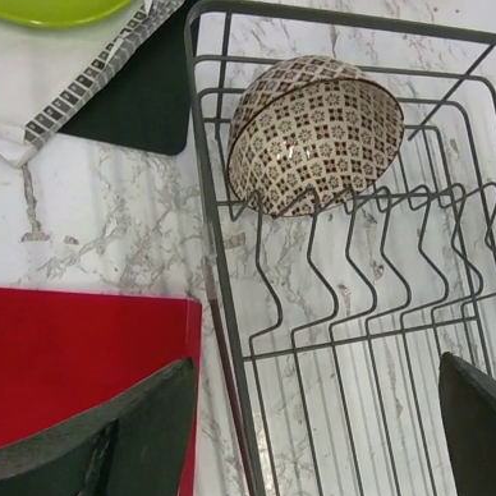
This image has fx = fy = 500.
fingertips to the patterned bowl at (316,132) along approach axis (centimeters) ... 18.8
